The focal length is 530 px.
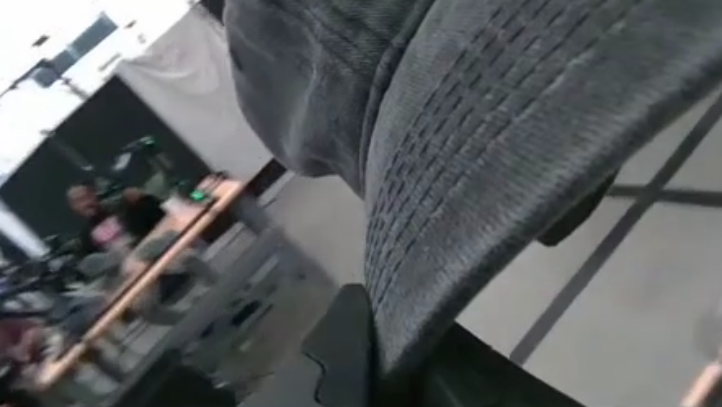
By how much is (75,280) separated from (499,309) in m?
2.404

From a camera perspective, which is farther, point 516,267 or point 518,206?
point 516,267

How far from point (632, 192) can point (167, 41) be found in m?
3.545

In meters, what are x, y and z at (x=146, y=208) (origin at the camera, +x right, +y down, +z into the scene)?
(-1.352, 0.031, 3.243)

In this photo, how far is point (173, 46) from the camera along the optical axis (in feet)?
13.751

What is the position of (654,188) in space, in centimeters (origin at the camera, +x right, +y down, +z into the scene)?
(110.8, -5.4, 206.2)

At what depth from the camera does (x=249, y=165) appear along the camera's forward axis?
453.2 cm

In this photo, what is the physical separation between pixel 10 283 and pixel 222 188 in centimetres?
171.6

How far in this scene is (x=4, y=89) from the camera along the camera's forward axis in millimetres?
3516

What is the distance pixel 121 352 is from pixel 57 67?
2.183 meters

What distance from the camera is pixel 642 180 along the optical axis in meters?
2.140

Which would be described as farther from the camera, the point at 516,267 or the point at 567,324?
the point at 516,267

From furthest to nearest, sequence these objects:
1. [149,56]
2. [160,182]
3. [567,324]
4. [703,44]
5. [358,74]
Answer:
[149,56]
[160,182]
[567,324]
[358,74]
[703,44]

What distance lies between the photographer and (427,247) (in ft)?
0.274

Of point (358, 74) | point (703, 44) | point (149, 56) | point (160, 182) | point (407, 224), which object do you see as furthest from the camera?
point (149, 56)

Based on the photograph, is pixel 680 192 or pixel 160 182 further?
pixel 160 182

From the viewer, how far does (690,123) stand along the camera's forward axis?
2220 millimetres

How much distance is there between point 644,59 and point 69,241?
393.2 centimetres

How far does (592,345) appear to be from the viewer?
1.694 metres

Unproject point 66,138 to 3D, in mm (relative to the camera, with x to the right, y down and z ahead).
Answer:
(-2168, -480, 3761)

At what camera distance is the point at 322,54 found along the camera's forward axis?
0.396ft

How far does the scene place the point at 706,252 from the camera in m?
1.705

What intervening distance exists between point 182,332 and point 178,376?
14.78 inches
